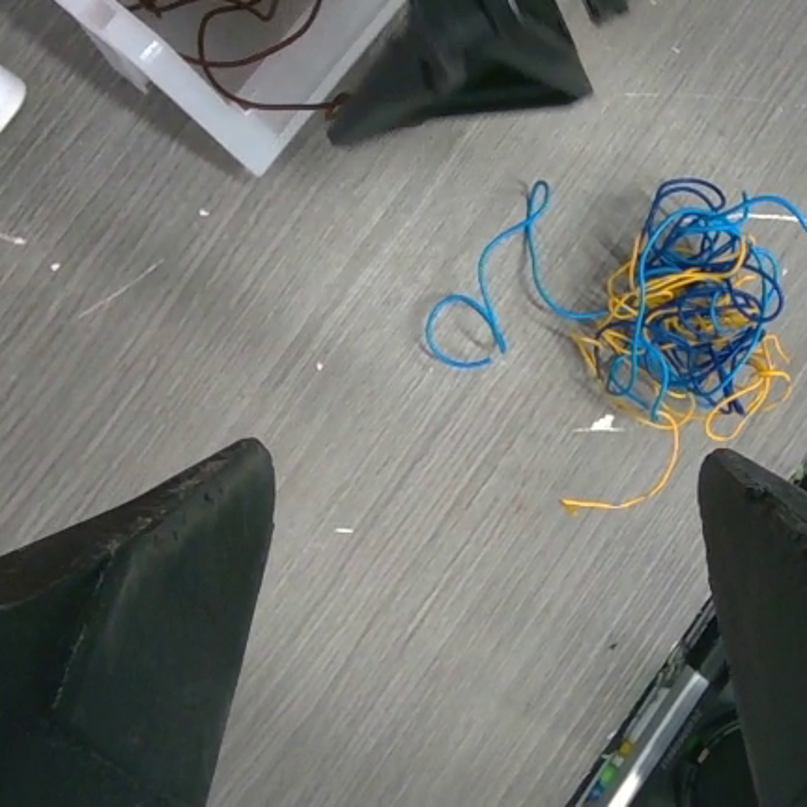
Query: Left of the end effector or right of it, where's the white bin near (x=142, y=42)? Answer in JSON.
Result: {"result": "left"}
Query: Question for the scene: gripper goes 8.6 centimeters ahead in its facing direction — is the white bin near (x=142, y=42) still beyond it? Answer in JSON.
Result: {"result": true}
